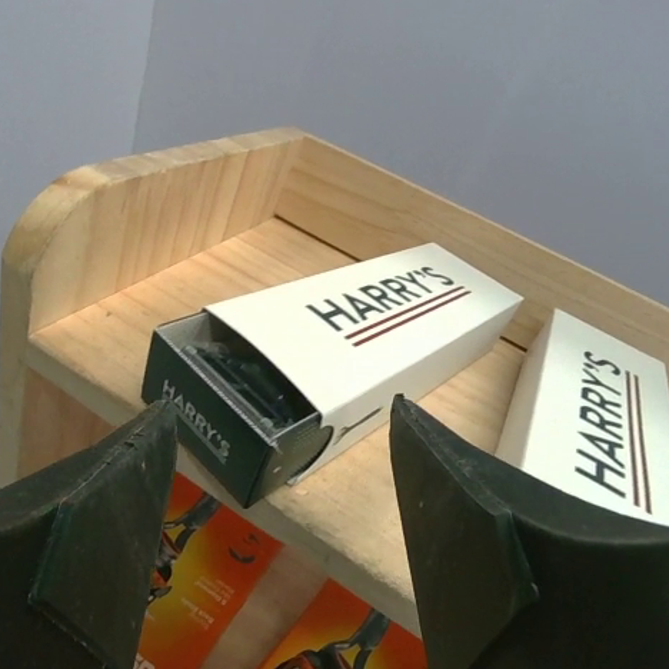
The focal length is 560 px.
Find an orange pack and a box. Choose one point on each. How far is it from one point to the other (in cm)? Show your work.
Orange pack: pixel (212, 556), depth: about 36.5 cm
Box: pixel (279, 376), depth: about 17.7 cm
Gap across the image: about 13.7 cm
Depth gap = 36.5 - 17.7 = 18.8 cm
Straight-line distance = sqrt(gap across the image^2 + depth gap^2) = sqrt(13.7^2 + 18.8^2) = 23.3 cm
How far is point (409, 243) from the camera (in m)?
0.315
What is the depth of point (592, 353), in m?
0.252
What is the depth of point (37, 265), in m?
0.185
